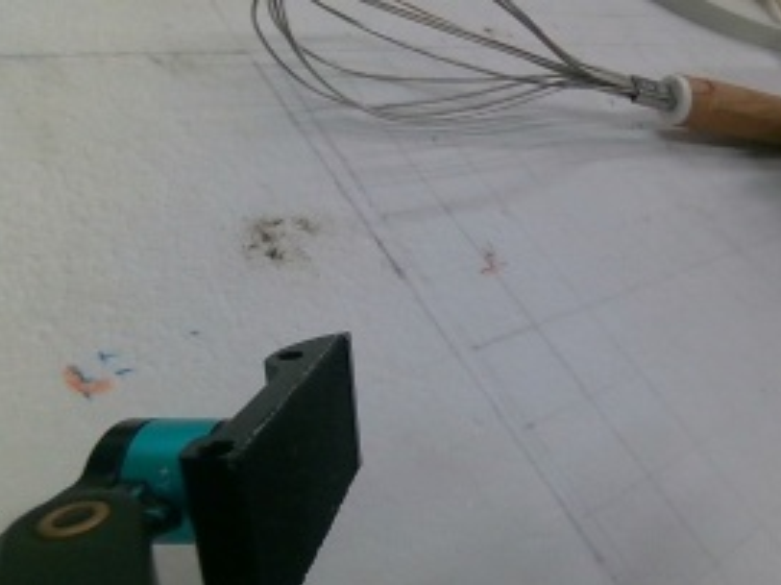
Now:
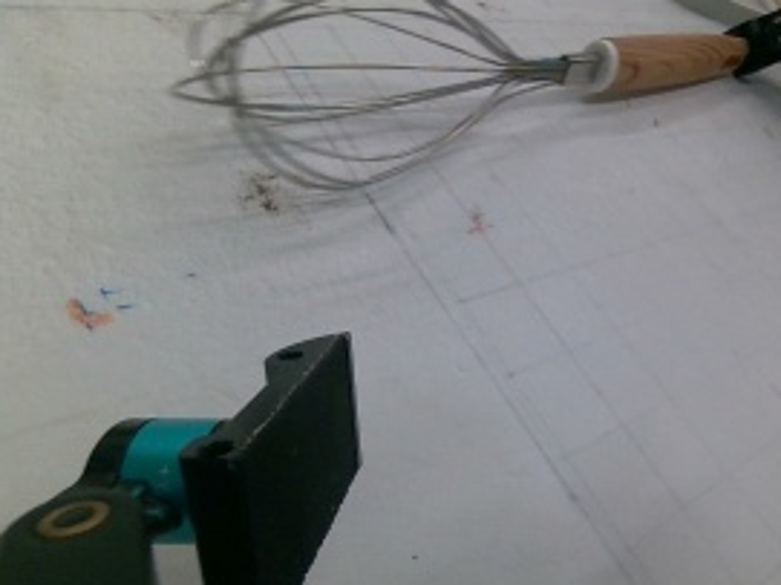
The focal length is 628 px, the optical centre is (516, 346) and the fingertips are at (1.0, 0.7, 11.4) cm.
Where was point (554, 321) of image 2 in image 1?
[573, 364]
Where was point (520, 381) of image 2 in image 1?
[538, 432]
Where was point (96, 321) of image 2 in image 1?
[94, 388]
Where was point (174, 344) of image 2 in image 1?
[176, 410]
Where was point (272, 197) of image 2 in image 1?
[277, 244]
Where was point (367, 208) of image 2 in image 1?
[375, 251]
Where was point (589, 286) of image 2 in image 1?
[608, 325]
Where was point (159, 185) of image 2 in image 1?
[160, 238]
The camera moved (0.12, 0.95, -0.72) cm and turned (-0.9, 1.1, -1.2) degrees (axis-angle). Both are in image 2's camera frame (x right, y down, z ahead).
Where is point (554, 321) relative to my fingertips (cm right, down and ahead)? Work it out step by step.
Same point in image 1: (573, 364)
Lens distortion: small
Without the rotation = (573, 364) rotated by (0.9, -1.1, 1.2) degrees = (561, 355)
Shift in y = 355 - 321 = 34 px
Pixels from centre = 355 - 346 = 9 px
Depth = (focal length * move down - pixels from centre * move ahead) / shift = (628 * 0.95 - 9 * (-0.72)) / 34 = (596.6 - (-6.48)) / 34 = 603.08 / 34 = 17.7 cm
Right of the camera = (x - centre x) * depth / focal length = (554 - 516) * 17.7 / 628 = 1.1 cm
Down from the camera = (y - centre y) * depth / focal length = (321 - 346) * 17.7 / 628 = -0.7 cm
From the fingertips = (right, down, depth) - fingertips = (1.1, -0.7, 17.7) - (1.0, 0.7, 11.4) = (0.1, -1.4, 6.3) cm
Would closing now pinch that exact spot? no
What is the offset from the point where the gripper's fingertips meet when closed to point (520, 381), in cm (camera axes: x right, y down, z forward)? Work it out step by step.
Same point in image 1: (538, 432)
Lens distortion: small
Without the rotation = (538, 432) rotated by (0.9, -1.1, 1.2) degrees = (524, 422)
Shift in y = 422 - 381 = 41 px
Pixels from centre = 422 - 346 = 76 px
Depth = (focal length * move down - pixels from centre * move ahead) / shift = (628 * 0.95 - 76 * (-0.72)) / 41 = (596.6 - (-54.72)) / 41 = 651.32 / 41 = 15.9 cm
Right of the camera = (x - centre x) * depth / focal length = (520 - 516) * 15.9 / 628 = 0.1 cm
Down from the camera = (y - centre y) * depth / focal length = (381 - 346) * 15.9 / 628 = 0.9 cm
From the fingertips = (right, down, depth) - fingertips = (0.1, 0.9, 15.9) - (1.0, 0.7, 11.4) = (-0.9, 0.2, 4.5) cm
Would closing now pinch that exact spot? no
